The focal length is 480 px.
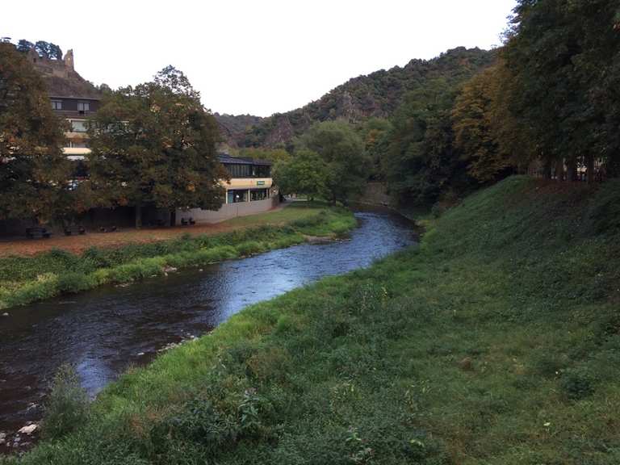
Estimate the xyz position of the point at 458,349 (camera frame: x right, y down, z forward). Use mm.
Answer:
(3664, 2890, 11758)

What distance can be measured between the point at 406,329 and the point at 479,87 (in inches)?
1574

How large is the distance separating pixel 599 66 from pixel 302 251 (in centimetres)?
2651

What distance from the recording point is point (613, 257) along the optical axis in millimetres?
14297

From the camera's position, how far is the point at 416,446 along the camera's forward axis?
741 cm

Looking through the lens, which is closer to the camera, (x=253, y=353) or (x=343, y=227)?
(x=253, y=353)

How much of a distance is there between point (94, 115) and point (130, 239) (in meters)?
11.7

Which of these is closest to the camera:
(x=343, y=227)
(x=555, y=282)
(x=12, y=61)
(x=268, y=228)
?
(x=555, y=282)

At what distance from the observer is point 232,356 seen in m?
12.2

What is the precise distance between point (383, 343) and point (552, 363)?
14.3 ft

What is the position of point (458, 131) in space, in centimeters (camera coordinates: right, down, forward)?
(1530, -1047, 4938)

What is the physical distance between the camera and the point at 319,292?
20.7 meters

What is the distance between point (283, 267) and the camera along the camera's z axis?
30.7 metres

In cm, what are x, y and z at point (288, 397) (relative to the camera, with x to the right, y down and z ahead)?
(-44, 339, 980)

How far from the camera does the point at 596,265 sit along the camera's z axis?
14.4 m

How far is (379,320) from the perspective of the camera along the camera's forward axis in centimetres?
1508

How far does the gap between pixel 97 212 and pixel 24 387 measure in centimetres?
2779

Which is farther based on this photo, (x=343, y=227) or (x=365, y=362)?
(x=343, y=227)

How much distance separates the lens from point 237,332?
1600cm

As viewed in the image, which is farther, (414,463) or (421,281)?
(421,281)

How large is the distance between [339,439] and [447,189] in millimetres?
52249

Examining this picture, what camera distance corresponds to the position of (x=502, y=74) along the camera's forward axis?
30094mm

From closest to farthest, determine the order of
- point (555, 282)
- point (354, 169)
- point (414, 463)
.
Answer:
1. point (414, 463)
2. point (555, 282)
3. point (354, 169)
